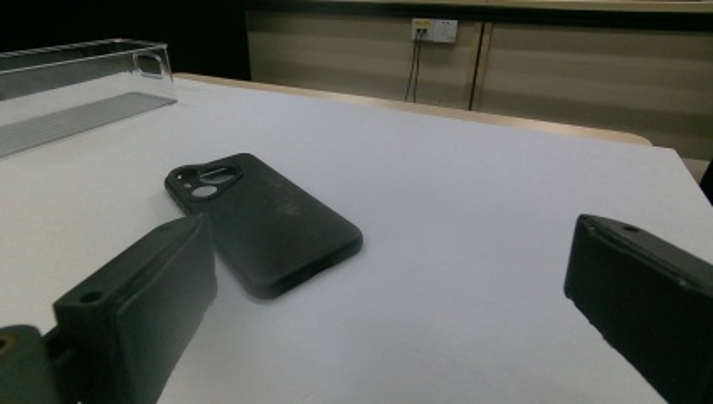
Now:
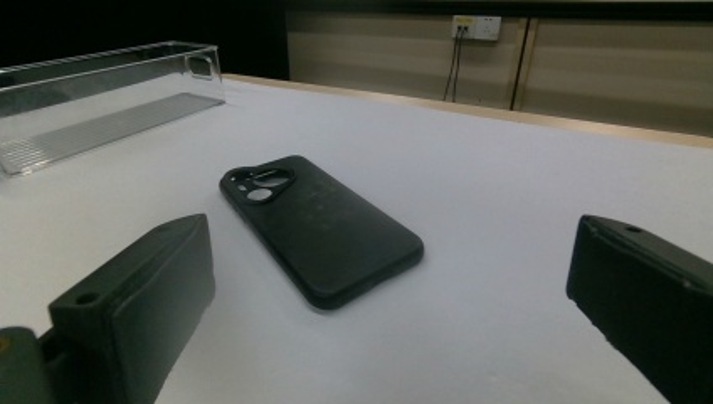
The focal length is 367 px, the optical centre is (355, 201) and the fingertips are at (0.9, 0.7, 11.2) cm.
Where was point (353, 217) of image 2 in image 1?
[296, 211]
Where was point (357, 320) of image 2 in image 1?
[295, 309]
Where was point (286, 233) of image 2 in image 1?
[229, 227]
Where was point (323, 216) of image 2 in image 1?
[267, 210]
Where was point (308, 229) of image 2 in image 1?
[250, 223]
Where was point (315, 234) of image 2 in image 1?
[257, 228]
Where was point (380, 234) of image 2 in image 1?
[321, 226]
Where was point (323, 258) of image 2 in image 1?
[263, 250]
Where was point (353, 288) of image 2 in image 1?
[291, 278]
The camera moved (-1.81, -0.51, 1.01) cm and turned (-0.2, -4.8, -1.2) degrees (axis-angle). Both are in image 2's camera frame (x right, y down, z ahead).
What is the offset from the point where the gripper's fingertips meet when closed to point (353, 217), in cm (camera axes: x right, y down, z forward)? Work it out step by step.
Match in image 1: (296, 211)
Lens distortion: small
With the camera's turn undone = (296, 211) rotated by (0.2, 4.8, 1.2) degrees = (327, 209)
Parallax in x = 327 - 353 = -26 px
Pixels from centre = 327 - 355 = -28 px
Depth = (focal length * move right - pixels from centre * move ahead) / parallax = (367 * (-1.81) - (-28) * 1.01) / (-26) = (-664.27 - (-28.28)) / (-26) = -635.99 / (-26) = 24.5 cm
Right of the camera = (x - centre x) * depth / focal length = (353 - 355) * 24.5 / 367 = -0.1 cm
Down from the camera = (y - centre y) * depth / focal length = (217 - 201) * 24.5 / 367 = 1.1 cm
Offset = (right, down, depth) - fingertips = (-0.1, 1.1, 24.5) - (0.9, 0.7, 11.2) = (-1.0, 0.4, 13.3) cm
If I closed now, would that point be between the fingertips? no
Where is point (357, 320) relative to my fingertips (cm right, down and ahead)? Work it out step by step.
Match in image 1: (295, 309)
Lens distortion: small
With the camera's turn undone = (295, 309) rotated by (0.2, 4.8, 1.2) degrees = (324, 306)
Parallax in x = 324 - 357 = -33 px
Pixels from centre = 324 - 355 = -31 px
Depth = (focal length * move right - pixels from centre * move ahead) / parallax = (367 * (-1.81) - (-31) * 1.01) / (-33) = (-664.27 - (-31.31)) / (-33) = -632.96 / (-33) = 19.2 cm
Right of the camera = (x - centre x) * depth / focal length = (357 - 355) * 19.2 / 367 = 0.1 cm
Down from the camera = (y - centre y) * depth / focal length = (320 - 201) * 19.2 / 367 = 6.2 cm
Offset = (right, down, depth) - fingertips = (0.1, 6.2, 19.2) - (0.9, 0.7, 11.2) = (-0.8, 5.5, 8.0) cm
If I closed now, would that point be between the fingertips? no
